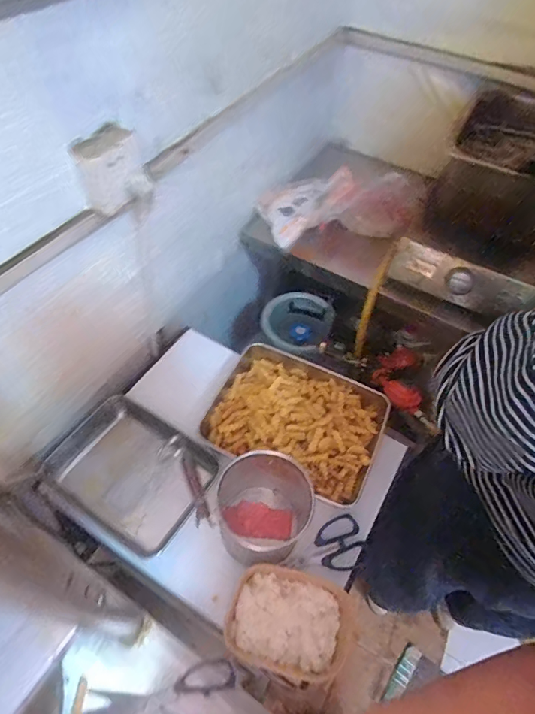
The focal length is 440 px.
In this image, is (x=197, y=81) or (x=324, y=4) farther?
(x=324, y=4)

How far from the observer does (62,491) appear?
73.1 cm

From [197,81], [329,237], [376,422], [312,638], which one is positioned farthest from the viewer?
[329,237]

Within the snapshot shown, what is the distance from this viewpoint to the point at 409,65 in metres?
1.02

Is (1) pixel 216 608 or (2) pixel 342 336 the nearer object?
(1) pixel 216 608

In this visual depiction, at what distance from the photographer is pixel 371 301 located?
1007 millimetres

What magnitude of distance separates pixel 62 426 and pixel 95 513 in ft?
0.50

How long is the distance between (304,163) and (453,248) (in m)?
0.58

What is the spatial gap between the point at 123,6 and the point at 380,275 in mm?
638

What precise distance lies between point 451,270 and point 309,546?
0.60 m

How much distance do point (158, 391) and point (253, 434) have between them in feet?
0.64

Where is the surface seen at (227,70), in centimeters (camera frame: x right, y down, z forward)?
(-6.7, -47.5, 73.7)

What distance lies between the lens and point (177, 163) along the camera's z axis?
2.476 feet

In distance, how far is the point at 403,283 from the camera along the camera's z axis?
950 millimetres

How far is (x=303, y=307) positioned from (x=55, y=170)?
26.21 inches

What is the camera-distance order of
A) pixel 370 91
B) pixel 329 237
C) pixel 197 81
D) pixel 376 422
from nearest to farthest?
pixel 197 81, pixel 376 422, pixel 329 237, pixel 370 91

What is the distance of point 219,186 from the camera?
3.060 ft

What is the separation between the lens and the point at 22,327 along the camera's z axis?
2.094ft

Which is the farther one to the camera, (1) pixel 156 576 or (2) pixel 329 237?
(2) pixel 329 237

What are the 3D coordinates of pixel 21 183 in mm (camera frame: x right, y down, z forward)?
(-291, -206, 526)

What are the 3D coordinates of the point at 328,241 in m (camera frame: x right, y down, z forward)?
(0.145, -0.272, 1.049)

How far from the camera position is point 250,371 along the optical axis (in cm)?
86.6

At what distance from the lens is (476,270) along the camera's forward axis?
88.9 cm
